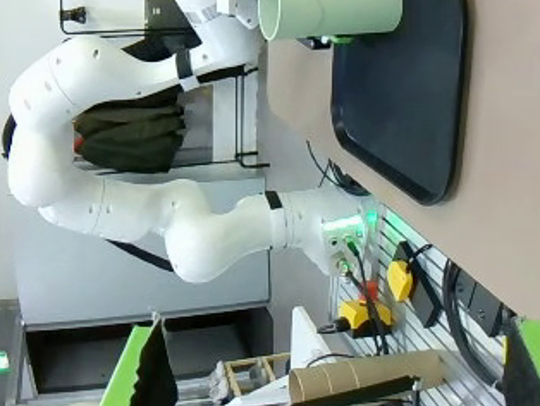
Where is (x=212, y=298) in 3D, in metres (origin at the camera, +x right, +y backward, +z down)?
(-0.468, -4.948, 0.769)

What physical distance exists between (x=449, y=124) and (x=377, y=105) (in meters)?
0.194

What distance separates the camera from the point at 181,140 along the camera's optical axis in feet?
14.225

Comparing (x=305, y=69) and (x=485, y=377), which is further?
(x=305, y=69)

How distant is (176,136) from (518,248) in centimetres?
389.3

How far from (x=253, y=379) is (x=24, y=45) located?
2.759 m

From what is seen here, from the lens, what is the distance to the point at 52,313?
4660mm

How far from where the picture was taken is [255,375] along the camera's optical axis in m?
3.963

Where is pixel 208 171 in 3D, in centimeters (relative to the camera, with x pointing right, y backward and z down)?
(-44.9, -453.2, -22.9)

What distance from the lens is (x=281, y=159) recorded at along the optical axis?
4149 mm

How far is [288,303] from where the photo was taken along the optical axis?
4.431 metres

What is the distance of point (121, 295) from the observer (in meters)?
4.742

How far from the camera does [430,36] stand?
646mm

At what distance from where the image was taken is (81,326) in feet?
15.809

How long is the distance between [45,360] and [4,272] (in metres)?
1.058

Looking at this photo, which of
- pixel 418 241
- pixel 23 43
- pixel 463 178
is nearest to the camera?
pixel 463 178

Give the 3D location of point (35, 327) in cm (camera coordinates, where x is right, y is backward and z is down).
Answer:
(-189.1, -469.5, 101.2)

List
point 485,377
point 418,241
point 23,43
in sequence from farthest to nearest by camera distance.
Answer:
point 23,43 → point 418,241 → point 485,377

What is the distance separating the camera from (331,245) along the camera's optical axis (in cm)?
119.7

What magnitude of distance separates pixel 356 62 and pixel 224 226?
16.91 inches

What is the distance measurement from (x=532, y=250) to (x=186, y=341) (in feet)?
16.499

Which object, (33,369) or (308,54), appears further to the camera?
(33,369)
